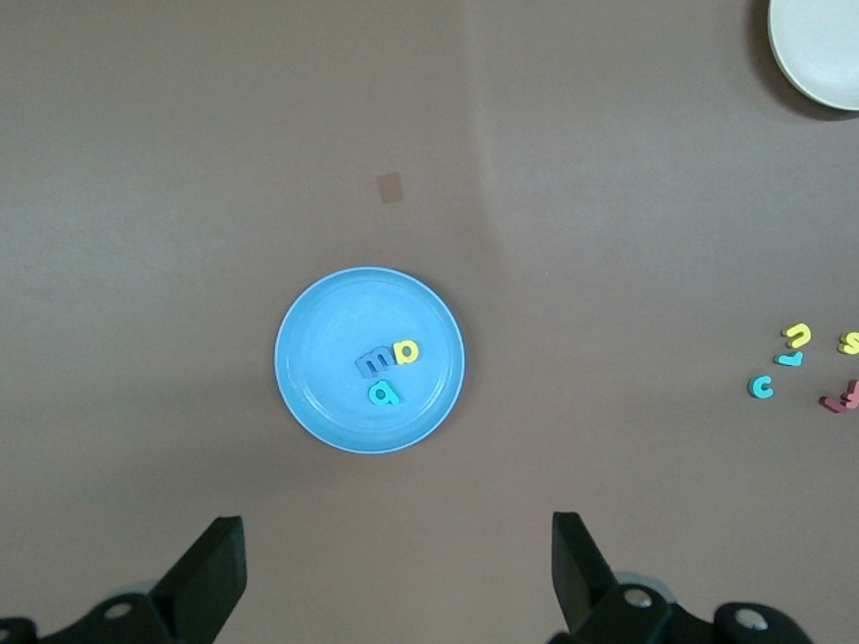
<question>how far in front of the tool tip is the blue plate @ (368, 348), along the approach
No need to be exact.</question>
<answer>Roughly 0.40 meters.</answer>
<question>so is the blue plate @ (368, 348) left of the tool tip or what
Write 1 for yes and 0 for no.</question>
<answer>1</answer>
